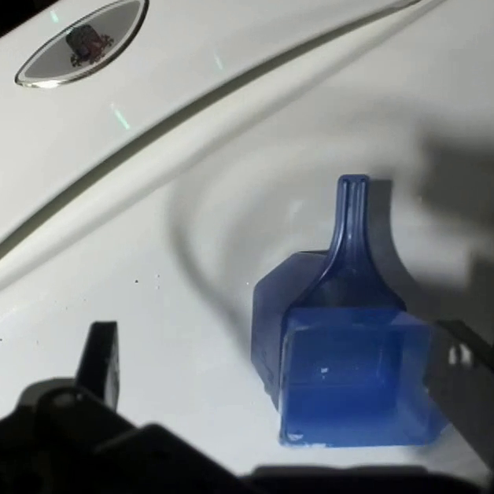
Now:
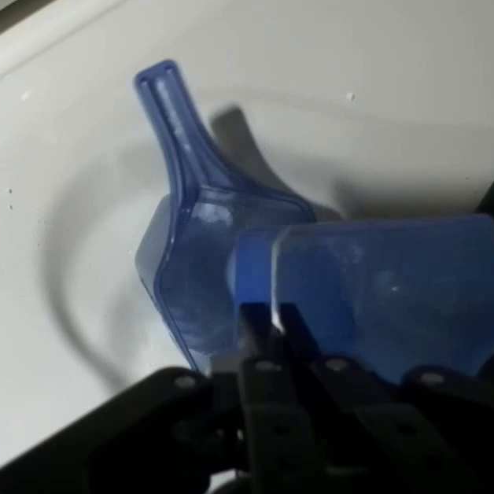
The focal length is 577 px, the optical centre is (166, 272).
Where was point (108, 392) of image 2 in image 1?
[220, 423]
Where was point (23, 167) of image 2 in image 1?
[169, 257]
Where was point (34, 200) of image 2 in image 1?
[175, 281]
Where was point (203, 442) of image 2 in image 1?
on the gripper
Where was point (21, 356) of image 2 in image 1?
[158, 394]
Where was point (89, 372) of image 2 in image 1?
[206, 408]
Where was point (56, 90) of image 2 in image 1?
[197, 201]
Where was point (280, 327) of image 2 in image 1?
on the gripper
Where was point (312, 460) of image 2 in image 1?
on the gripper
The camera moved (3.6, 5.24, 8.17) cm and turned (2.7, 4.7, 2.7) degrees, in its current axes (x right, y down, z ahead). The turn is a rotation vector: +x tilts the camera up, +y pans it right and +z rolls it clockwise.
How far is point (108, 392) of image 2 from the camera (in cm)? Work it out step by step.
Match in image 1: (220, 423)
Lens distortion: small
With the camera's turn undone = (220, 423) rotated by (-2.7, -4.7, -2.7) degrees = (181, 450)
Parallax in x = 181 − 108 = 73 px
Pixels from centre = 181 − 166 = 15 px
Depth = (focal length × move right − pixels from centre × move ahead) / parallax = (577 × 3.6 − 15 × 8.17) / 73 = (2077.2 − 122.55) / 73 = 1954.65 / 73 = 26.8 cm
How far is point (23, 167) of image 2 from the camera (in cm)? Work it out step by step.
Match in image 1: (169, 257)
Lens distortion: small
With the camera's turn undone = (169, 257) rotated by (-2.7, -4.7, -2.7) degrees = (122, 285)
Parallax in y = 285 − 167 = 118 px
Pixels from centre = 285 − 272 = 13 px
Depth = (focal length × move down − pixels from centre × move ahead) / parallax = (577 × 5.24 − 13 × 8.17) / 118 = (3023.48 − 106.21) / 118 = 2917.27 / 118 = 24.7 cm
